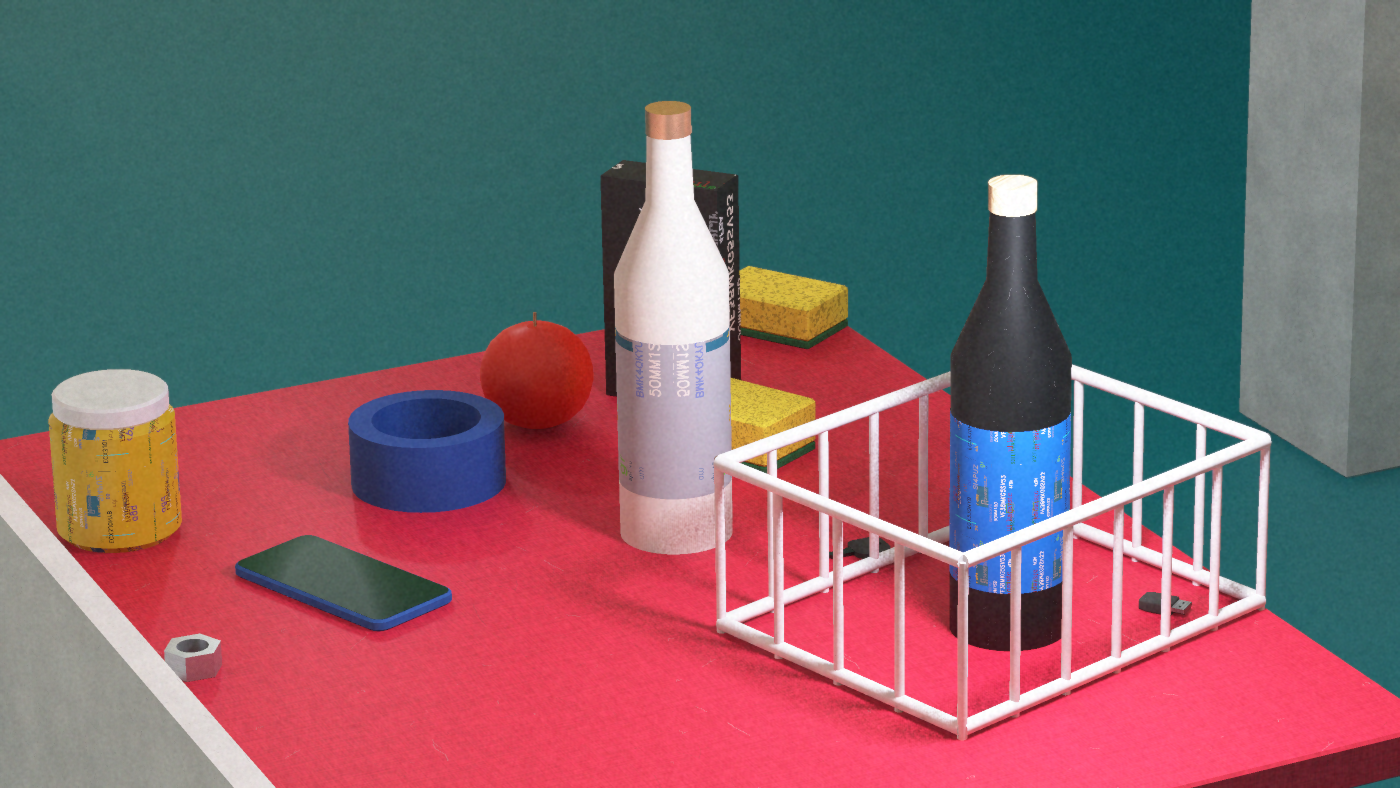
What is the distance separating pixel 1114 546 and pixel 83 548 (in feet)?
2.339

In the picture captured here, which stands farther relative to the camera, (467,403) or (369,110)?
(369,110)

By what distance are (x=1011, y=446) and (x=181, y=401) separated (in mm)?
2269

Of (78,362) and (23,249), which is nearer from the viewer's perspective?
(78,362)

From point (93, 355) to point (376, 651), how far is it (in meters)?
2.267

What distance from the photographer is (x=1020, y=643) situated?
2784 mm

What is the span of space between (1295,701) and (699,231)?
50.2 centimetres

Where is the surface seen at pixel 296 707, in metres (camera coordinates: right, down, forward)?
(-0.251, 0.195, 2.727)

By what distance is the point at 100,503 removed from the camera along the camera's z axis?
9.632 ft

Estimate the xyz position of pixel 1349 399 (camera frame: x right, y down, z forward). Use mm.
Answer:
(676, 6, 4568)

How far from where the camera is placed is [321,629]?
2.834m

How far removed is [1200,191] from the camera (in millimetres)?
5474

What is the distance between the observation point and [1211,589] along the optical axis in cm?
279.9

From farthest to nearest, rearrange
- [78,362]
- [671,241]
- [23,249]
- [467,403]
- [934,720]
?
[23,249], [78,362], [467,403], [671,241], [934,720]

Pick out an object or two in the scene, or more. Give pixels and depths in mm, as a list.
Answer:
- jar (114, 461): 2925 mm
- bottle (671, 355): 2885 mm

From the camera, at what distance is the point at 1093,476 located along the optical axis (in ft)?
15.168

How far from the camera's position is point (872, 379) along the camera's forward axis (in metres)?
3.230

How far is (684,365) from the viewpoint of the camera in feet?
9.476
